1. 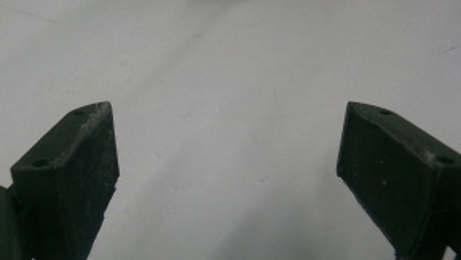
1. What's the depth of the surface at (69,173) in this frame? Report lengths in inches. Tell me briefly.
The camera is 3.0 inches from the surface at (69,173).
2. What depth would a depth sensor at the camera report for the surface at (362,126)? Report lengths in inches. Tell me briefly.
Roughly 3.8 inches.
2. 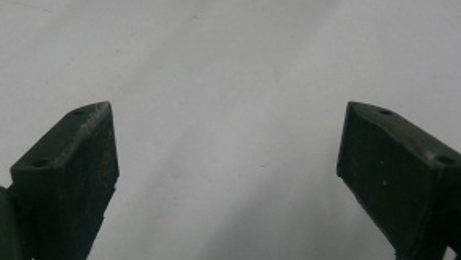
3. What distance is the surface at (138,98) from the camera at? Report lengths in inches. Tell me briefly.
7.0 inches from the camera.
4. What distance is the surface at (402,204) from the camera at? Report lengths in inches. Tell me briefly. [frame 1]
I'd estimate 3.2 inches.
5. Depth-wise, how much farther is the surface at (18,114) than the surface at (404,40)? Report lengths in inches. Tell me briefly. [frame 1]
The gap is 1.5 inches.
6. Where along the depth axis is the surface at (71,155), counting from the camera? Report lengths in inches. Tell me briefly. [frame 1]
It's roughly 3.0 inches from the lens.
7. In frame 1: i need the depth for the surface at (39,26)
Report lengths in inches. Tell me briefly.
It's 10.8 inches away.
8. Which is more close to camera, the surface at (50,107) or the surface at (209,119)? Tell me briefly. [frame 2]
That's the surface at (209,119).
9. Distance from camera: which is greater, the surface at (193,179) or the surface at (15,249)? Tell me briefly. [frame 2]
The surface at (193,179) is deeper.
